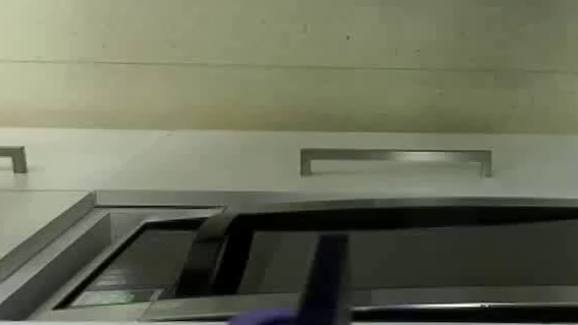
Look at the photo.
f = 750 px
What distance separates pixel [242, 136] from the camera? about 116.3 cm
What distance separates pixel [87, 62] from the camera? about 122.4 cm
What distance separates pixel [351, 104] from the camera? about 120.2 cm
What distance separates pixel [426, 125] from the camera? about 119.9 cm
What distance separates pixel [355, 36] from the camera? about 117.6 cm
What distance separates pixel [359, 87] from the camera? about 119.4 cm
